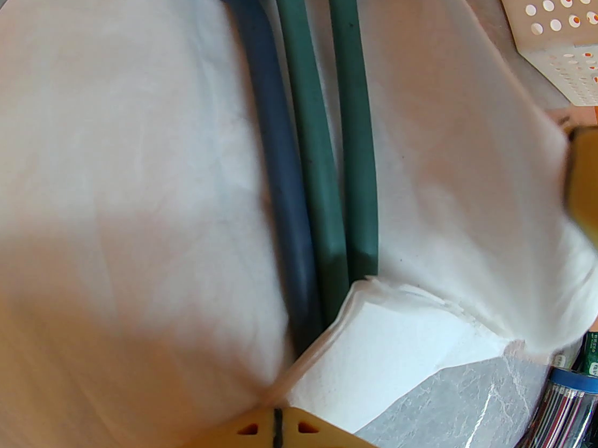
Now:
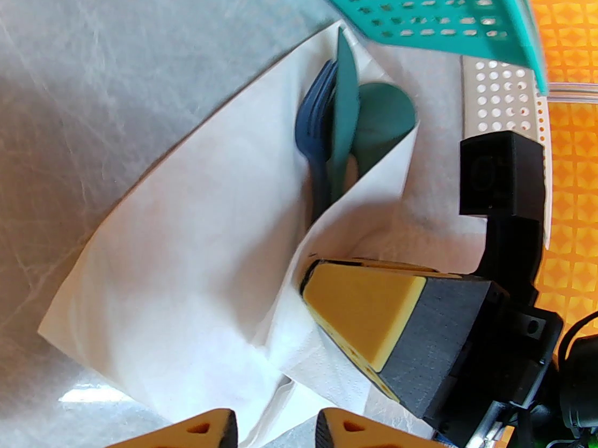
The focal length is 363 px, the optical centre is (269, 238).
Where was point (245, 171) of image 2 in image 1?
[47, 57]
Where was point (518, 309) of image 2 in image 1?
moved
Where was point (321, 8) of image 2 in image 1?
out of view
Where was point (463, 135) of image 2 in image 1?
out of view
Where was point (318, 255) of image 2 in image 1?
moved
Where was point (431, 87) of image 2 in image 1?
out of view
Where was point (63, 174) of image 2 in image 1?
out of view
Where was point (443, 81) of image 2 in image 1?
out of view
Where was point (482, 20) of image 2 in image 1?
out of view
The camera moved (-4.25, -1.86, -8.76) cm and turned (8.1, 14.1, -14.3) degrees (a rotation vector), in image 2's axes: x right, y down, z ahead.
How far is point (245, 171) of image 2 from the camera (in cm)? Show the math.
Same point in image 1: (47, 57)
Lens distortion: too large to triangulate
Estimated depth ≈ 14.0 cm
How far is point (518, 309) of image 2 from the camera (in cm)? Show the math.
Same point in image 1: it moved, so can't triangulate
Estimated depth ≈ 12.4 cm
